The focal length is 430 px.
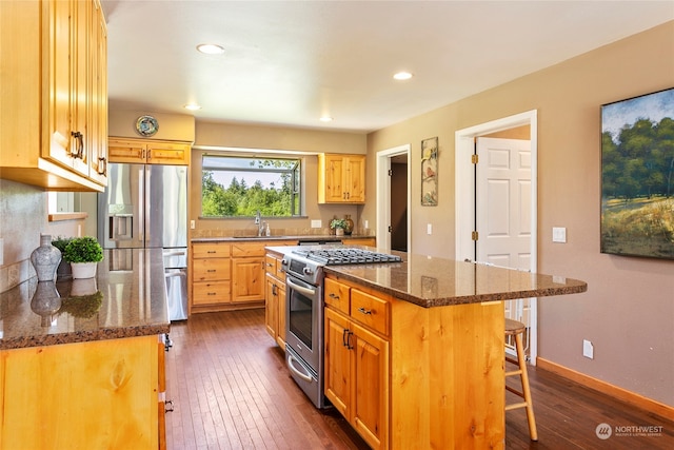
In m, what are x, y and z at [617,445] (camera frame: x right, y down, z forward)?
(1.47, 1.15, 2.25)

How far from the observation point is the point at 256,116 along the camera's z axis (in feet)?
16.6

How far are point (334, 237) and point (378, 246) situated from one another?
24.4 inches

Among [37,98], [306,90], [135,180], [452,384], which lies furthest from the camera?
[135,180]

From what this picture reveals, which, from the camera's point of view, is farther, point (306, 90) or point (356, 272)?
point (306, 90)

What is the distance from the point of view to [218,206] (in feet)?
19.3

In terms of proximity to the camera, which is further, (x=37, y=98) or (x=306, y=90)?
(x=306, y=90)

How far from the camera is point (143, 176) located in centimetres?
475

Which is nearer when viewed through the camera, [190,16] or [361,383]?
[361,383]

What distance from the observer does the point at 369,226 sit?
6180 millimetres

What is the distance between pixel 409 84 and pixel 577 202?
67.0 inches

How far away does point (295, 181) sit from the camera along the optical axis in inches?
250

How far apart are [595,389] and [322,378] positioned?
189 centimetres

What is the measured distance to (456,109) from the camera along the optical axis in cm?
435

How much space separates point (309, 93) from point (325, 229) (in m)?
2.66

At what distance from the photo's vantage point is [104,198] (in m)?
4.62

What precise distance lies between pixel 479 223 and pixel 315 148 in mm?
2660

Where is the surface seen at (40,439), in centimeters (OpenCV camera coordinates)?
(-80, 58, 117)

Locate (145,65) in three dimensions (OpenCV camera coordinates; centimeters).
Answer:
(-148, -123, 333)

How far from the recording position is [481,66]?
10.9 ft

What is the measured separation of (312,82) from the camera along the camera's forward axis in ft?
12.3

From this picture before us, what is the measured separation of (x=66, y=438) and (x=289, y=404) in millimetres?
1681

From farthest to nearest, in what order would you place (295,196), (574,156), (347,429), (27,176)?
(295,196) → (574,156) → (347,429) → (27,176)
